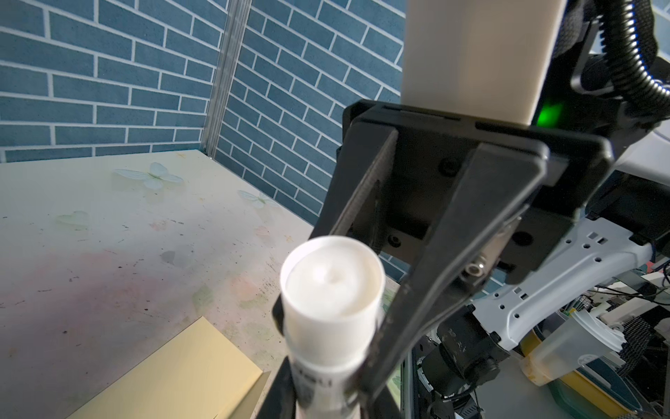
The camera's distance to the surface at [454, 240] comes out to 2.6 inches.
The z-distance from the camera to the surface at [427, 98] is 3.8 inches.
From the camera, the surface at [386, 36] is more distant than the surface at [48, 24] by 7.1 inches.
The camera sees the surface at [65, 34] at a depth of 14.5 inches.
